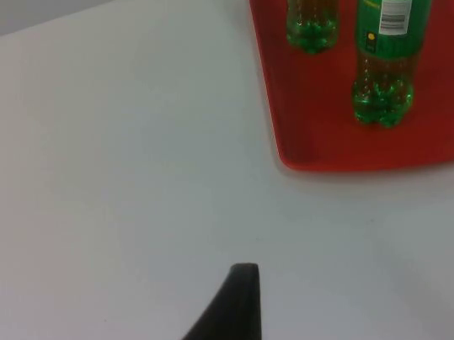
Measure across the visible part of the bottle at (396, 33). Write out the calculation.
Physical span ~ 5.8 cm
Opposite edges: (357, 26), (423, 39)
Span in pixels = sqrt((423 - 357)**2 + (39 - 26)**2) = 67 px
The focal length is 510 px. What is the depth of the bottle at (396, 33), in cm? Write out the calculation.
Distance from the camera = focal length * physical span / span in pixels = 510 * 5.8 / 67 = 44.1 cm
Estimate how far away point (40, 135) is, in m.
0.561
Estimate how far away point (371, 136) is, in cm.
52.1
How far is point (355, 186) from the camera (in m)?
0.486
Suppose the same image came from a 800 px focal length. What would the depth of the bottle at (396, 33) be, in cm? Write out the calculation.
Distance from the camera = focal length * physical span / span in pixels = 800 * 5.8 / 67 = 69.3 cm
